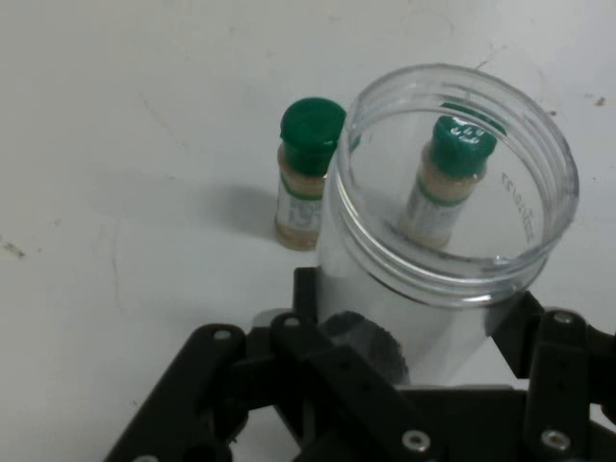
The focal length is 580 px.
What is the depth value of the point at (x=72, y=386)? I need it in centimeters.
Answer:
~31.9cm
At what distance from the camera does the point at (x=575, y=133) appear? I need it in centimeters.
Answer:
~44.9cm
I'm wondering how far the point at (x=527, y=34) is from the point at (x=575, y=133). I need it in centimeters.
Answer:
~11.1cm
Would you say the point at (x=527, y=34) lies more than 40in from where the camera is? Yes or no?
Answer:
no
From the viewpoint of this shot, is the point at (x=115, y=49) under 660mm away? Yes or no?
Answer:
yes
